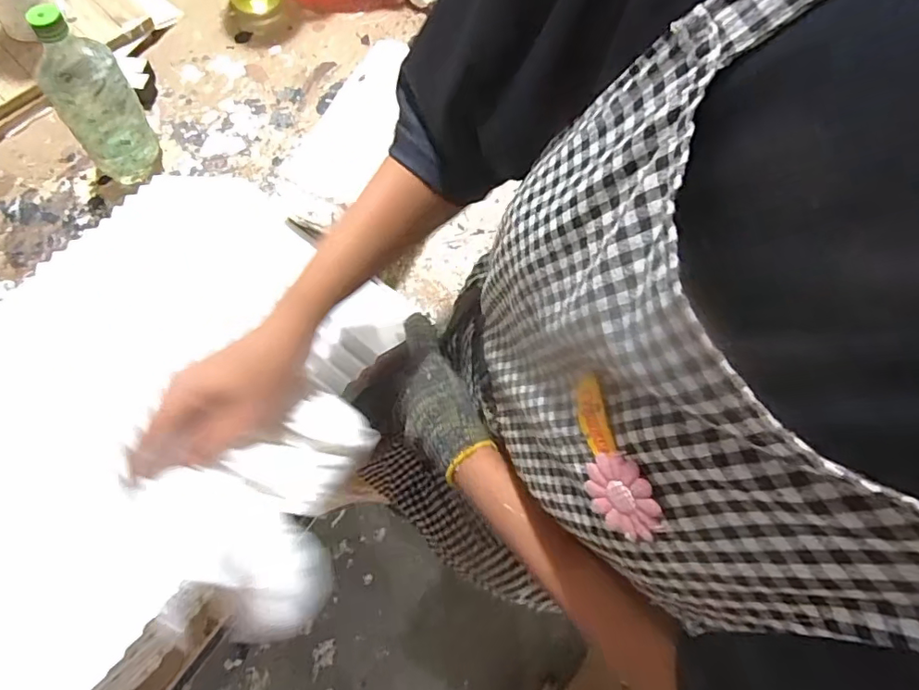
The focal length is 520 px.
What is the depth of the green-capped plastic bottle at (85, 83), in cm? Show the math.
Edge pixels: (37, 5), (142, 181)
Actual size ≈ 21.9 cm
Apparent size = √((142 − 37)² + (181 − 5)²) = 205 px
Distance = focal length × actual size / apparent size = 520 × 21.9 / 205 = 55.6 cm
